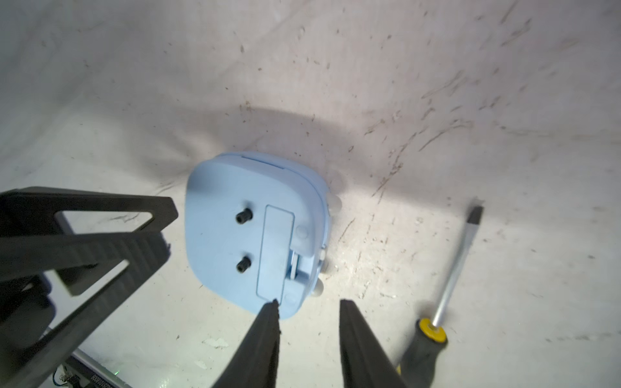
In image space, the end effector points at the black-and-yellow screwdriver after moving down.
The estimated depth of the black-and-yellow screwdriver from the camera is 0.133 metres.
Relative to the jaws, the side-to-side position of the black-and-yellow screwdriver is 0.067 metres to the right.
